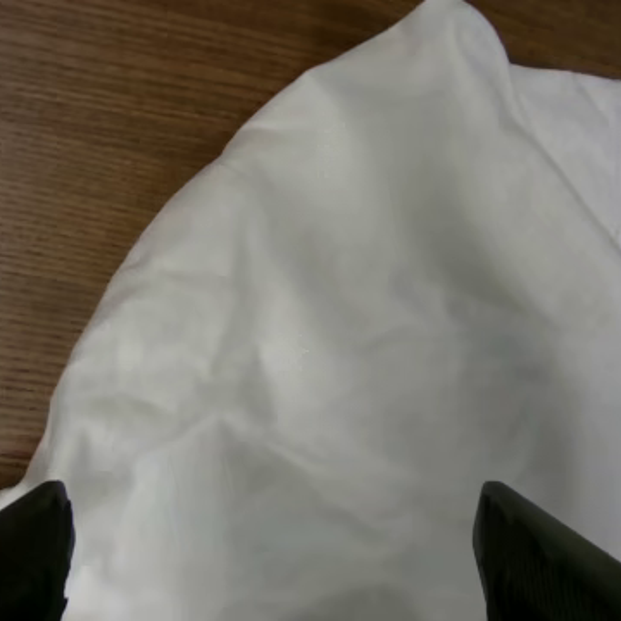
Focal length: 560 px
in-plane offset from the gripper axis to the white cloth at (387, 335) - 3.8 cm to the right, then 2.1 cm down
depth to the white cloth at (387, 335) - 19.4 cm
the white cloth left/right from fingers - 3.8 cm to the right
